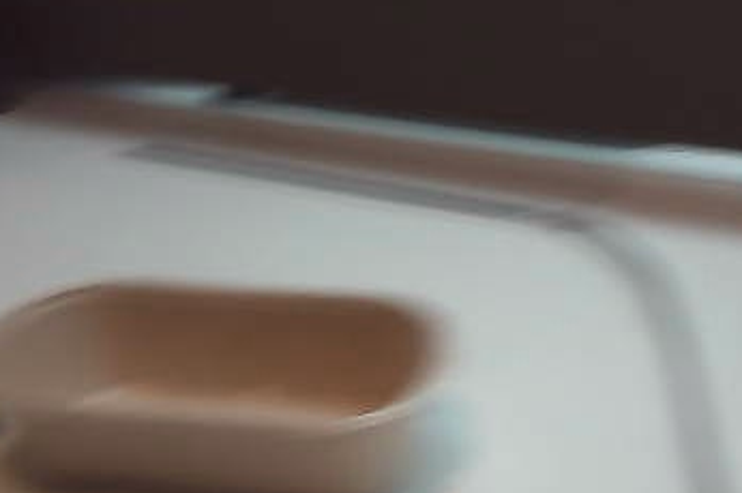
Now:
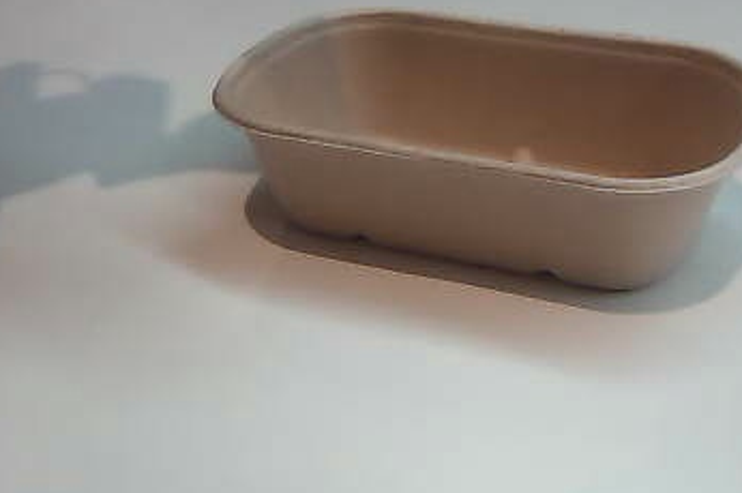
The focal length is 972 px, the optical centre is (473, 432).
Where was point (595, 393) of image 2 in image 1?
out of view
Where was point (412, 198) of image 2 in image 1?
[158, 451]
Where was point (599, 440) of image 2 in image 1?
out of view
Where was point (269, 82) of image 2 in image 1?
[18, 357]
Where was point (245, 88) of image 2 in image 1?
out of view
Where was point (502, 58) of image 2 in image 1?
[236, 317]
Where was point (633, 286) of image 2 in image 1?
out of view
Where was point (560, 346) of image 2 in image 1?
out of view
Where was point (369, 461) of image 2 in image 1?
out of view
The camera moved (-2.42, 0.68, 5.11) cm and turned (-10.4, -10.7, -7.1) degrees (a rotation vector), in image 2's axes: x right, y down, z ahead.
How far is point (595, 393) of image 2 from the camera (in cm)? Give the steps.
In image 1: out of view, so can't triangulate
Depth ≈ 29.4 cm
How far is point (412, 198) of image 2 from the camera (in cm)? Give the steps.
In image 1: (158, 451)
Lens distortion: small
With the camera's turn undone = (158, 451) rotated by (10.4, 10.7, 7.1) degrees = (357, 249)
Parallax in x = 357 - 412 = -55 px
Pixels from centre = 357 - 473 = -116 px
Depth = (focal length · move right - pixels from centre · move ahead) / parallax = (972 · (-2.42) - (-116) · 5.11) / (-55) = (-2352.24 - (-592.76)) / (-55) = -1759.48 / (-55) = 32.0 cm
